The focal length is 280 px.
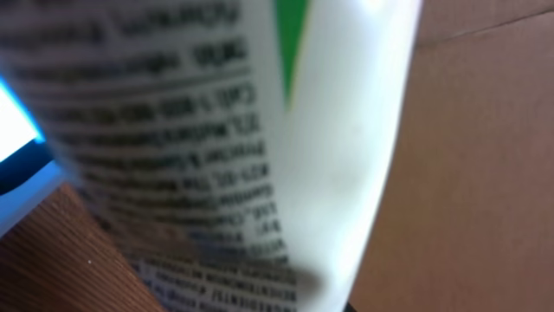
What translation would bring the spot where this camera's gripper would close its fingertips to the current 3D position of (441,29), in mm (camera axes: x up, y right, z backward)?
(107, 96, -65)

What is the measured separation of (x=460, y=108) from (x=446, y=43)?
0.157 feet

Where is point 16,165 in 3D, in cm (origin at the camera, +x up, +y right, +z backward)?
(-0.3, -6.7, -7.2)

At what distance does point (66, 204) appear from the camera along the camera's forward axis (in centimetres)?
14.3

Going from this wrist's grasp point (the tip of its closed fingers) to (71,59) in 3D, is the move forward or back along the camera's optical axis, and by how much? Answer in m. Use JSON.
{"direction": "back", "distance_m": 0.045}

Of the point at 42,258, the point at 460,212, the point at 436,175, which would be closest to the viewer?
the point at 42,258

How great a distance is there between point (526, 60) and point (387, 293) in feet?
0.924

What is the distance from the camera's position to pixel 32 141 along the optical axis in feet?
0.236

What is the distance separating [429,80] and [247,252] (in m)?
0.169

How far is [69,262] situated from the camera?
139 millimetres

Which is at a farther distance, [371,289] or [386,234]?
[371,289]

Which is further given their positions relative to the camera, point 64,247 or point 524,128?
point 524,128

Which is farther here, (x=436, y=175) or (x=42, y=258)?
(x=436, y=175)

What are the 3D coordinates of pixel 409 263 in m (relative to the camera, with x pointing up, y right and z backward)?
(-0.115, 0.144, -0.296)

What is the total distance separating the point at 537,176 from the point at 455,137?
75 mm

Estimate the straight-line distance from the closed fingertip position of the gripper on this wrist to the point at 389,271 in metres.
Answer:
0.268

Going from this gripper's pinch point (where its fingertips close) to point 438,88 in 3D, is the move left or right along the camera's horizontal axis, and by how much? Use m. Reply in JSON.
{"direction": "right", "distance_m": 0.107}

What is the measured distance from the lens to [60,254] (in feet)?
0.446

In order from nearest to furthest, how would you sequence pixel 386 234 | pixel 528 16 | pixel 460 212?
pixel 528 16 → pixel 460 212 → pixel 386 234

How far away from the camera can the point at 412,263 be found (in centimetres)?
29.6

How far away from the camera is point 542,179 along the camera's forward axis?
212 millimetres

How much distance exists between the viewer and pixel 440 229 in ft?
0.850

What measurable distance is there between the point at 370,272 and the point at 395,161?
0.159m

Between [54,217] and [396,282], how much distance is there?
0.329 meters

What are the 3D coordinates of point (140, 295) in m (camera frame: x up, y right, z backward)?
(-0.088, -0.084, -0.175)

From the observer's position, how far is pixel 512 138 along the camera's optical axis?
0.196m

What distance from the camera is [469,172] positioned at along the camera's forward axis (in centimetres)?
21.8
